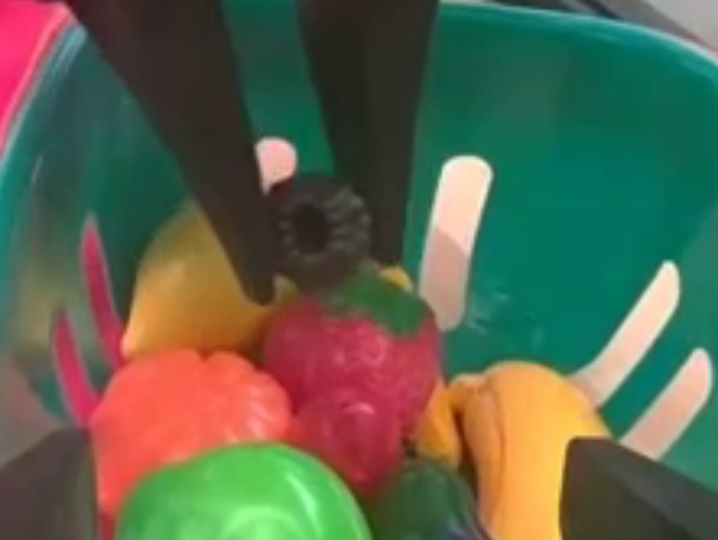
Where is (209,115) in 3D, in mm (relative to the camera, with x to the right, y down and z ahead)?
(-27, -28, 189)

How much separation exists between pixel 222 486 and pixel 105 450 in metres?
0.058

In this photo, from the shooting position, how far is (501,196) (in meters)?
0.297

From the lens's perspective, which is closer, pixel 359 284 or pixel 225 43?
pixel 225 43

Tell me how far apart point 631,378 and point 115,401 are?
0.431 feet

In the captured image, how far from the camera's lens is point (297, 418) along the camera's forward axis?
0.243 metres

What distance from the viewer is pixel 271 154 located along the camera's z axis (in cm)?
28.6

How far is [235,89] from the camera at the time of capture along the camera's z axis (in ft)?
0.623

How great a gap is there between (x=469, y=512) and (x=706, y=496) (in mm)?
135

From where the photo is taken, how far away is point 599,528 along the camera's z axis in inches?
3.96

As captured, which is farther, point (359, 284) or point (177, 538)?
point (359, 284)

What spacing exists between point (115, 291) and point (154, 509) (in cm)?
8.9

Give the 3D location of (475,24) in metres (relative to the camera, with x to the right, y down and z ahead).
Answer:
(0.028, -0.061, 0.273)

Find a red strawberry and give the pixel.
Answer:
[346,378]

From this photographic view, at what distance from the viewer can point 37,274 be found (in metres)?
0.206

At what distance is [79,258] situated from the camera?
24.2 cm

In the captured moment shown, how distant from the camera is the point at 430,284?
0.310 meters

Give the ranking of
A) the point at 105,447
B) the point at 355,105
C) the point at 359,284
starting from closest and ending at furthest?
the point at 355,105, the point at 105,447, the point at 359,284
